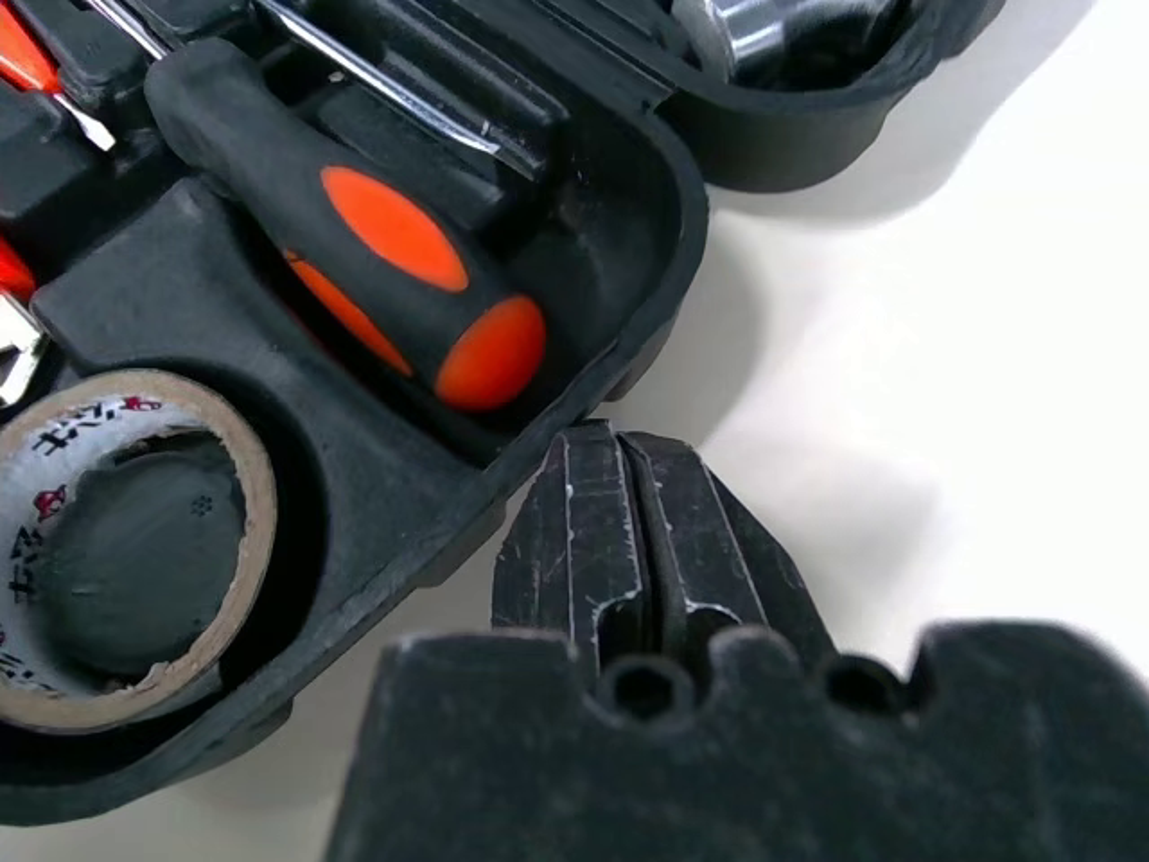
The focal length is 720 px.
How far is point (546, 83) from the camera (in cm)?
14.2
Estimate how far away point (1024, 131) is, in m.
0.168
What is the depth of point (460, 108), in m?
0.150
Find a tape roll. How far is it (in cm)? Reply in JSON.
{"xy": [65, 435], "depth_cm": 12.8}
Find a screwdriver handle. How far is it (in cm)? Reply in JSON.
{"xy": [413, 286], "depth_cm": 12.0}
